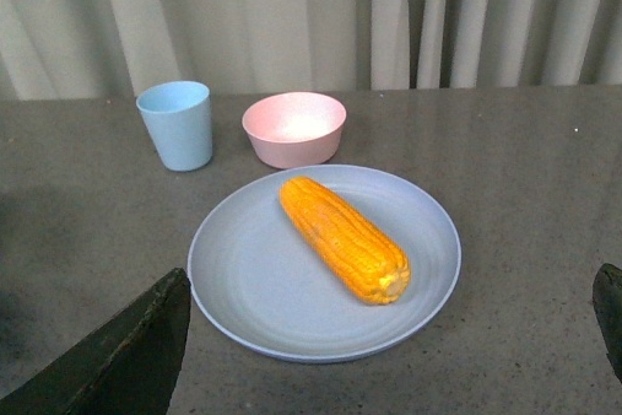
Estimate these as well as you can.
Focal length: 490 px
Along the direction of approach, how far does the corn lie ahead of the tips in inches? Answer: 9.2 in
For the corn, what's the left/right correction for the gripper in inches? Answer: left: 0.6 in
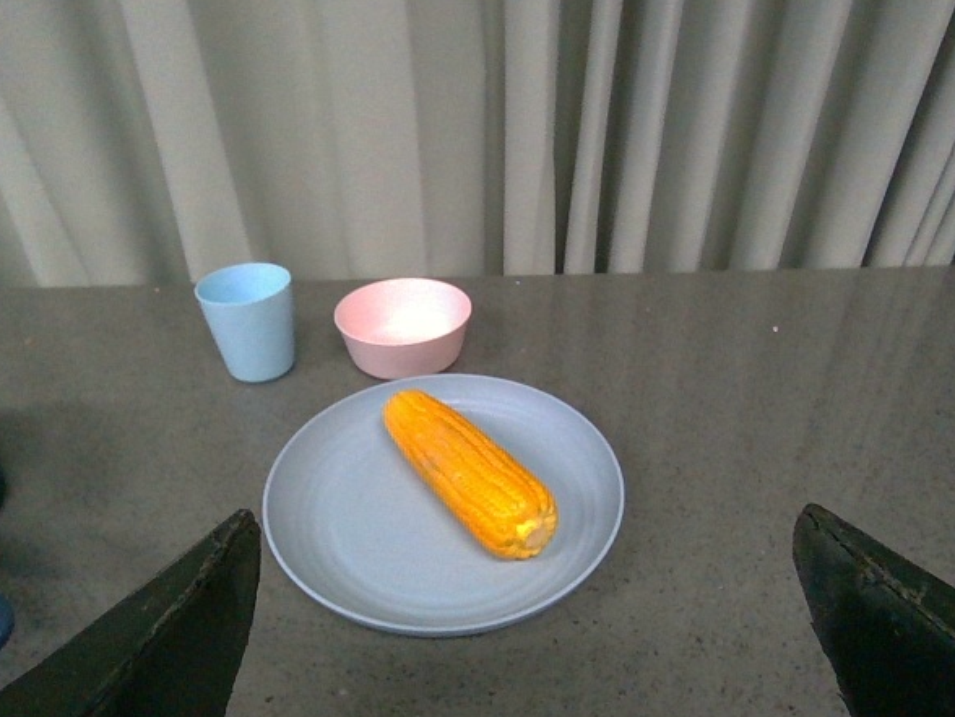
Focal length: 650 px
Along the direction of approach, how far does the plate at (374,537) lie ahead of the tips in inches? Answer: 8.7 in
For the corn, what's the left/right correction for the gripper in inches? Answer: left: 0.4 in
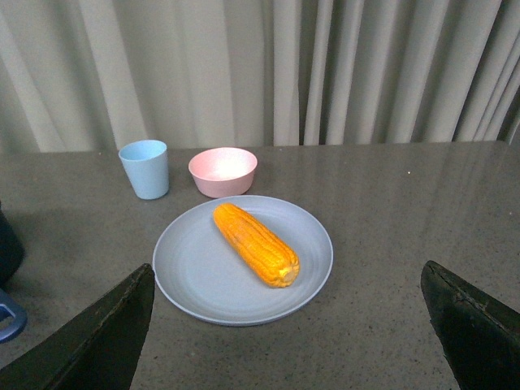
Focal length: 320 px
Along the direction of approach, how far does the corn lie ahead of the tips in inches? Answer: 9.3 in
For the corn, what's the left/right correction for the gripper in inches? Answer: left: 0.6 in
